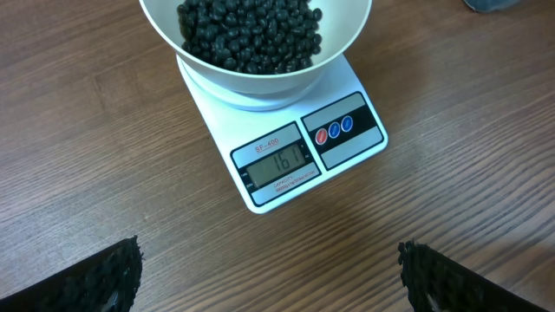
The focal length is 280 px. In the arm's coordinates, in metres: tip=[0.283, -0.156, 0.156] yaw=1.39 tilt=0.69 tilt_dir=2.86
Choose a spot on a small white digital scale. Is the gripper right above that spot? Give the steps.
Small white digital scale: at (288, 146)
Where the gripper would land: (261, 235)
Offset right in the image ≈ 0.021 m
Offset up in the image ≈ 0.079 m
Image right, in the arm's axes = (cos(yaw), sin(yaw)) = (cos(1.39), sin(1.39)) = (0.180, 0.984)
Image up, in the arm's axes = (-sin(yaw), cos(yaw)) = (-0.984, 0.180)
Move = offset right × image right + offset up × image up = 0.021 × (0.180, 0.984) + 0.079 × (-0.984, 0.180) = (-0.074, 0.035) m
Goal = tip + move = (0.283, -0.156) + (-0.074, 0.035) = (0.209, -0.121) m
Distance to move = √((-0.074)² + 0.035²) = 0.082 m
Lined up (within 0.02 m)? 0.082 ≥ 0.02, so no
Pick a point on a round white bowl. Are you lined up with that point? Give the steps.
Round white bowl: at (345, 13)
Where the gripper would land: (261, 235)
Offset right in the image ≈ 0.063 m
Offset up in the image ≈ 0.181 m
Image right, in the arm's axes = (cos(yaw), sin(yaw)) = (cos(1.39), sin(1.39)) = (0.180, 0.984)
Image up, in the arm's axes = (-sin(yaw), cos(yaw)) = (-0.984, 0.180)
Move = offset right × image right + offset up × image up = 0.063 × (0.180, 0.984) + 0.181 × (-0.984, 0.180) = (-0.167, 0.095) m
Goal = tip + move = (0.283, -0.156) + (-0.167, 0.095) = (0.116, -0.061) m
Distance to move = √((-0.167)² + 0.095²) = 0.192 m
Lined up (within 0.02 m)? 0.192 ≥ 0.02, so no
